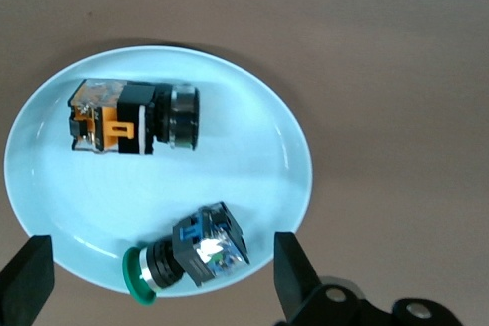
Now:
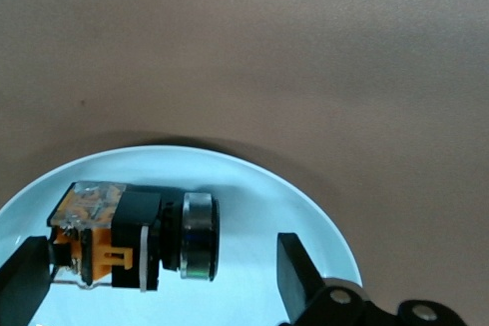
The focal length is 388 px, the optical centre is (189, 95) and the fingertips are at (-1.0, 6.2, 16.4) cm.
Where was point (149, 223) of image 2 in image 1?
[145, 103]
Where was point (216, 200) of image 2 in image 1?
[197, 90]
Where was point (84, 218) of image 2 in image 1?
[95, 101]
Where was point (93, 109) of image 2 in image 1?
[98, 19]
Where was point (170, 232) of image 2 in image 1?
[161, 113]
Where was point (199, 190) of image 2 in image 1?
[184, 84]
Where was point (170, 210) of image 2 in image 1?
[161, 97]
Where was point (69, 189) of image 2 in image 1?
[82, 83]
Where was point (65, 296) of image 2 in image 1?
[83, 160]
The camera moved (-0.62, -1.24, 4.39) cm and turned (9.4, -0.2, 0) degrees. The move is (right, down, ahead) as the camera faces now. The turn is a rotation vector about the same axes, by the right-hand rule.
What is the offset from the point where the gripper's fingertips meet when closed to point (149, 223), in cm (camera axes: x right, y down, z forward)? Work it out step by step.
Match in image 1: (145, 103)
Lens distortion: small
Corrected for the turn = (145, 103) rotated by (-9.4, 0.2, 0) degrees = (146, 167)
Parallax in y = 167 − 223 = -56 px
Pixels from centre = 167 − 95 = 72 px
Depth = (focal length × move down − pixels from centre × move ahead) ÷ parallax = (388 × (-1.24) − 72 × 4.39) ÷ (-56) = (-481.12 − 316.08) ÷ (-56) = -797.2 ÷ (-56) = 14.2 cm
Right of the camera = (x − centre x) × depth ÷ focal length = (149 − 189) × 14.2 ÷ 388 = -1.5 cm
Down from the camera = (y − centre y) × depth ÷ focal length = (223 − 95) × 14.2 ÷ 388 = 4.7 cm
From the fingertips = (right, down, depth) − fingertips = (-1.5, 4.7, 14.2) − (-1.0, 6.2, 16.4) = (-0.5, -1.5, -2.2) cm
Between the fingers? maybe
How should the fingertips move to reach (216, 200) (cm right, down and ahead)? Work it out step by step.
Match in image 1: (197, 90)
Lens distortion: small
Corrected for the turn = (197, 90) rotated by (-9.4, 0.2, 0) degrees = (198, 154)
Parallax in y = 154 − 200 = -46 px
Pixels from centre = 154 − 95 = 59 px
Depth = (focal length × move down − pixels from centre × move ahead) ÷ parallax = (388 × (-1.24) − 59 × 4.39) ÷ (-46) = (-481.12 − 259.01) ÷ (-46) = -740.13 ÷ (-46) = 16.1 cm
Right of the camera = (x − centre x) × depth ÷ focal length = (216 − 189) × 16.1 ÷ 388 = 1.1 cm
Down from the camera = (y − centre y) × depth ÷ focal length = (200 − 95) × 16.1 ÷ 388 = 4.4 cm
From the fingertips = (right, down, depth) − fingertips = (1.1, 4.4, 16.1) − (-1.0, 6.2, 16.4) = (2.1, -1.8, -0.3) cm
Between the fingers? no
